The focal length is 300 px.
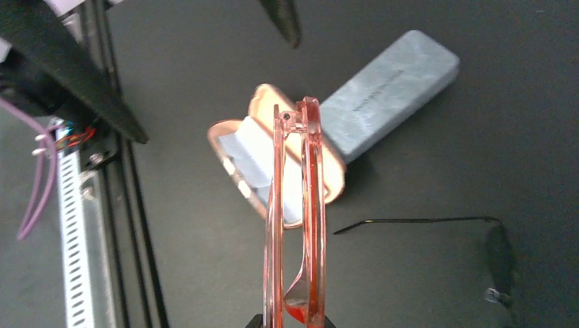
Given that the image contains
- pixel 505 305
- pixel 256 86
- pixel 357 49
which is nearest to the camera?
pixel 505 305

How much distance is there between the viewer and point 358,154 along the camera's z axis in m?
0.316

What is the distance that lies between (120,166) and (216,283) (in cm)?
23.1

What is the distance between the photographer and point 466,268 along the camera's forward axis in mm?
264

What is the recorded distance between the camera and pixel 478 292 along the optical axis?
0.256 meters

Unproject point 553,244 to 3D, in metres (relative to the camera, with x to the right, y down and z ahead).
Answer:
(0.230, 0.069, 0.252)

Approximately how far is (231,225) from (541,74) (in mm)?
366

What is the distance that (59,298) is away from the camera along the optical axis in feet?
1.251

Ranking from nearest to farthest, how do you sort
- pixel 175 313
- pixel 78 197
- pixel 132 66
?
pixel 175 313 → pixel 78 197 → pixel 132 66

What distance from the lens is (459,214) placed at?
0.918 feet

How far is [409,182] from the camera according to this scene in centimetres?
30.3

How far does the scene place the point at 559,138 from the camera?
276 millimetres

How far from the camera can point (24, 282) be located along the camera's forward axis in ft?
1.338

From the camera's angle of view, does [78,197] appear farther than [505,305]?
Yes

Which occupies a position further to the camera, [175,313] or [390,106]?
[175,313]

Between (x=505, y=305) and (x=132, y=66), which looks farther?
(x=132, y=66)

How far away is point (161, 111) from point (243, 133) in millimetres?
160

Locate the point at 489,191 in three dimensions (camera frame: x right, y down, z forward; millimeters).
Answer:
(194, 25, 279)

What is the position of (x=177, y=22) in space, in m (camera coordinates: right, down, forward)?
(-0.185, -0.241, 0.498)

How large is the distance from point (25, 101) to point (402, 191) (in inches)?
18.11

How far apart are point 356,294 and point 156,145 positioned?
32.5cm

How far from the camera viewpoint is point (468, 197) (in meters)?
0.282

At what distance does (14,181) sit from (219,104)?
0.382 m
